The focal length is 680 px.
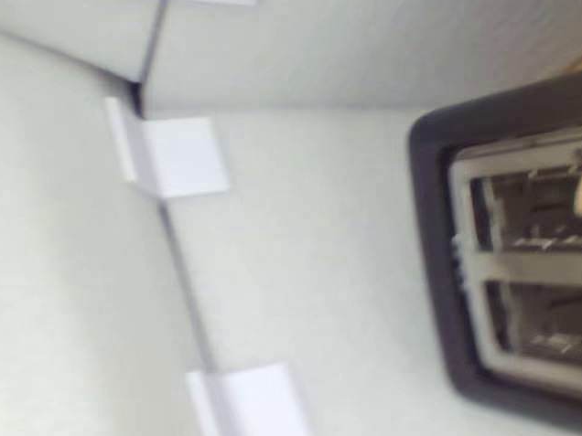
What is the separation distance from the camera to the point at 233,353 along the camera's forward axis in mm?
575

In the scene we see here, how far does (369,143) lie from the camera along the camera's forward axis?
70.4cm

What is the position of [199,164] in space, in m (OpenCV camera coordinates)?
(-0.085, -0.049, 0.626)

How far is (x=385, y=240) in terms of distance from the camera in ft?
2.199

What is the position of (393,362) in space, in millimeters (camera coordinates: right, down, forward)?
(93, 131, 621)

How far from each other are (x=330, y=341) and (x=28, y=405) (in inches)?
11.29

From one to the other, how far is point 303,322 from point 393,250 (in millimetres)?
124

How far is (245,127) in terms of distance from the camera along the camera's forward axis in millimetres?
659

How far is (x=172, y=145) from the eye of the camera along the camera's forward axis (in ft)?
2.045

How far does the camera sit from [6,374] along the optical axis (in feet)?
1.286

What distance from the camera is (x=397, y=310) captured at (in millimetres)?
645

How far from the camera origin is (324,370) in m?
0.597

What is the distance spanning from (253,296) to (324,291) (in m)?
0.070

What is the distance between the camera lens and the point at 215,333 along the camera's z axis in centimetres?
57.6

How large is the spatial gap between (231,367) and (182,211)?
14.5 centimetres

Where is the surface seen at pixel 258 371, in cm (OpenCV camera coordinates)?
(-2.8, 13.0, 57.6)

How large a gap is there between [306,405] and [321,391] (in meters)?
0.019

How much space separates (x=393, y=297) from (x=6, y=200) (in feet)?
1.181
